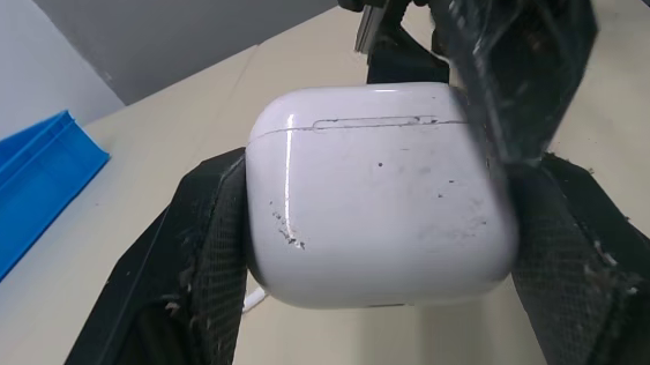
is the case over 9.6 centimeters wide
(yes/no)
no

